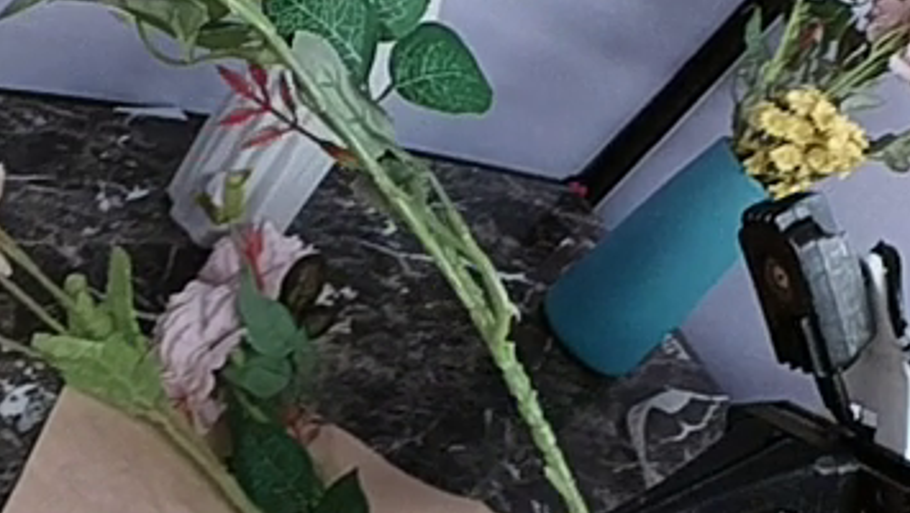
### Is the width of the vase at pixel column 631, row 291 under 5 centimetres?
No.

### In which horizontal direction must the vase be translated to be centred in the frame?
Left.

